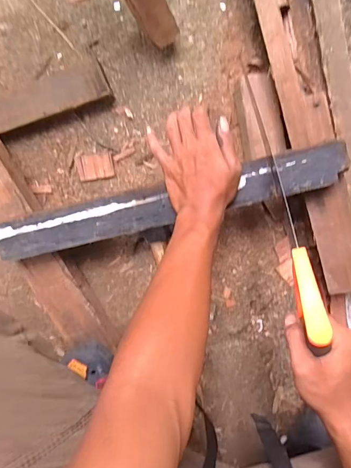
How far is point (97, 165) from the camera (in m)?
0.587
